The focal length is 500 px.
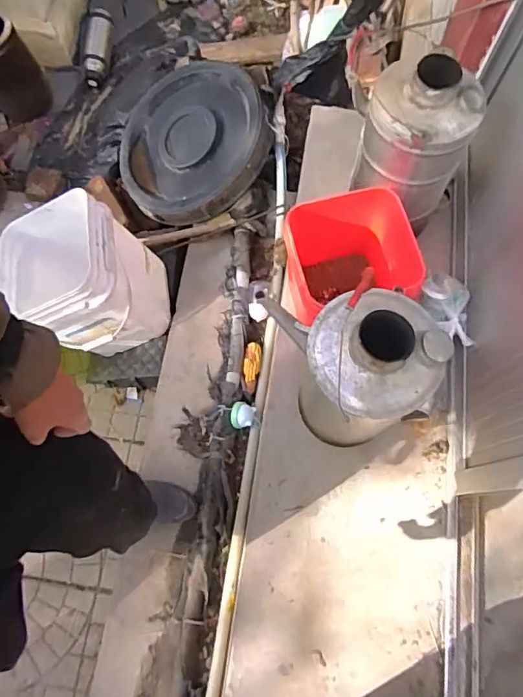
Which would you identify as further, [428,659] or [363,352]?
[428,659]

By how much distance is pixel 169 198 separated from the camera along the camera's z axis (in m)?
1.479

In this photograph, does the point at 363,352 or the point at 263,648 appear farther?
the point at 263,648

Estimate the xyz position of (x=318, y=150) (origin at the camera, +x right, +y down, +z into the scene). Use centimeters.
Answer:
(17.0, -58.7, 147.7)

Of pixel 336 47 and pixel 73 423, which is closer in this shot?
pixel 73 423

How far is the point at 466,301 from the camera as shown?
3.616 feet

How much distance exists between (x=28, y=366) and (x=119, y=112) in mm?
1409

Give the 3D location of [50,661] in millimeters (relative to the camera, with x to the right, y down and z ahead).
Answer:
(-542, 805, 1276)

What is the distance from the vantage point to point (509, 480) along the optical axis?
32.42 inches

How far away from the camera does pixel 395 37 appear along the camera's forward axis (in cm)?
167.4

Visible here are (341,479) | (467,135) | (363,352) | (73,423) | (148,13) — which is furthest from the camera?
(148,13)

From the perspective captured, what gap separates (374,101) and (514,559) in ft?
3.153

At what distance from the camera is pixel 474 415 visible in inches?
40.88

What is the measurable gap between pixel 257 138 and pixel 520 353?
0.887m

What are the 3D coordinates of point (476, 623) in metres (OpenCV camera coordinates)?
(0.423, 0.542, 0.979)

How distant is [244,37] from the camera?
1.841 metres

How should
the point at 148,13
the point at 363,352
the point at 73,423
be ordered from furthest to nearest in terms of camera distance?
the point at 148,13 > the point at 363,352 > the point at 73,423

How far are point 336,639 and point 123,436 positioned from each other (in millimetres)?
782

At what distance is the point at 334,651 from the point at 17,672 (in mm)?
852

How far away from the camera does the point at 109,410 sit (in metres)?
1.468

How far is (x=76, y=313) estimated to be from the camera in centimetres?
118.6

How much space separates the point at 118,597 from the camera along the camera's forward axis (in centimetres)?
118.7

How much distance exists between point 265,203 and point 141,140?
0.468 meters
